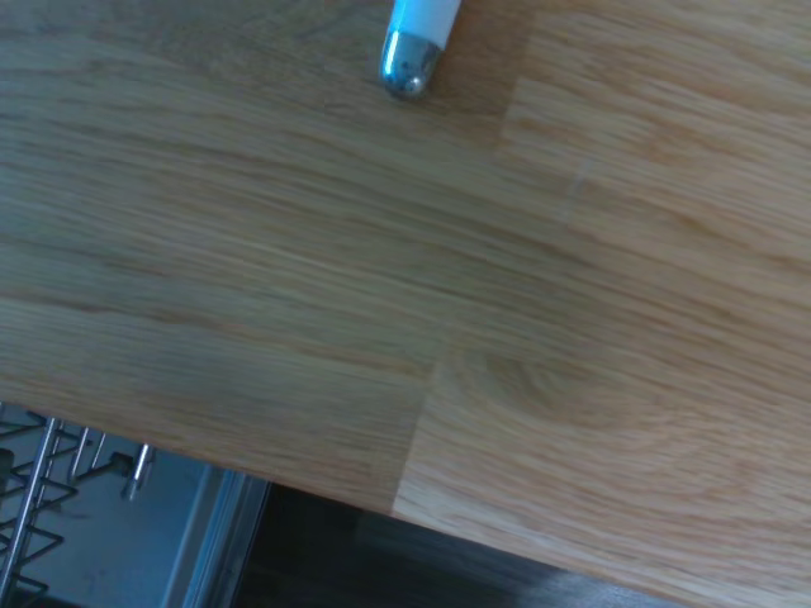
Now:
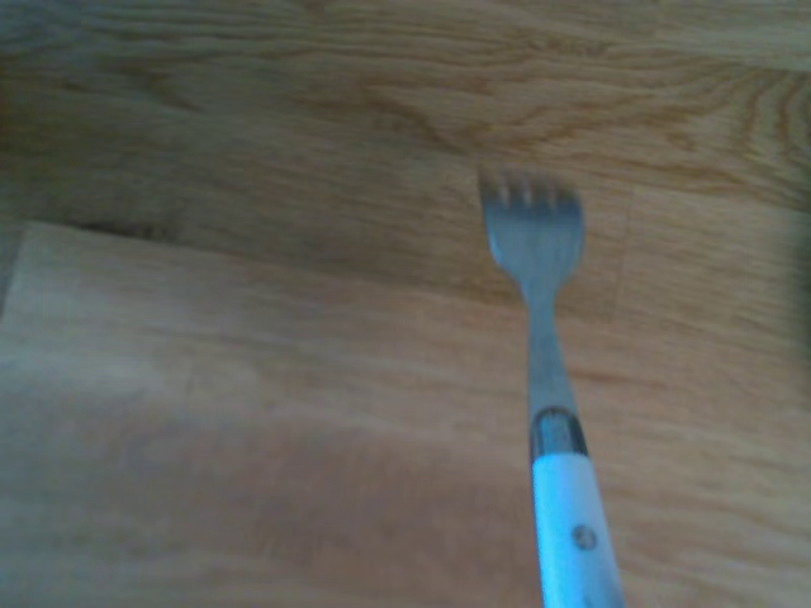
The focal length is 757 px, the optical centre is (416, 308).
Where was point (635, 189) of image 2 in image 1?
out of view
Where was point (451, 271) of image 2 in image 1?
out of view
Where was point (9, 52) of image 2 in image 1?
out of view
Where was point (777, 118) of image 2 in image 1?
out of view
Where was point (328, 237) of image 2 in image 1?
out of view
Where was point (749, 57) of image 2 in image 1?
out of view
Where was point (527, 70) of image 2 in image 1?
out of view
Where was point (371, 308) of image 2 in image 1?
out of view
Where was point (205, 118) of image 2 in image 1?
out of view
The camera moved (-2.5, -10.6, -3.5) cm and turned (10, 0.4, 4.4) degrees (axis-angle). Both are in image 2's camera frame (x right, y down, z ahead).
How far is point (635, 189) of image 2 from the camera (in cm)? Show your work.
In image 1: out of view, so can't triangulate
Depth: about 27.1 cm
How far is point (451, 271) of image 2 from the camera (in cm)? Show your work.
In image 1: out of view, so can't triangulate
Depth: about 26.6 cm
